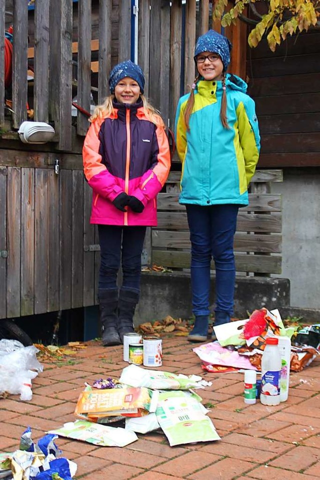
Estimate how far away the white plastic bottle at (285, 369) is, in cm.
402.0
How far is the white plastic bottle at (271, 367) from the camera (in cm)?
386.1
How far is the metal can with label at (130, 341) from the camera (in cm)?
482.0
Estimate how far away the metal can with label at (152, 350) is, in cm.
467.6
